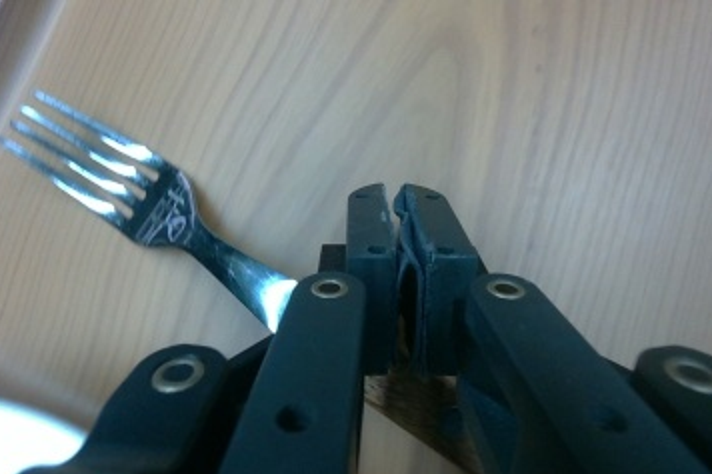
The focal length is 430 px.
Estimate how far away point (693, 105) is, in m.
0.106
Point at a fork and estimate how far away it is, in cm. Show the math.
Pixel: (115, 175)
Edges: (134, 239), (181, 172)
Size in the image = √((181 − 134)² + (239 − 172)²) = 82 px
Real size ≈ 2.3 cm
Distance from the camera = focal length × real size / size in the image = 430 × 2.3 / 82 = 12.1 cm
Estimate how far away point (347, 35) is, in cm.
12.5
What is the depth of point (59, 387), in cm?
11.5
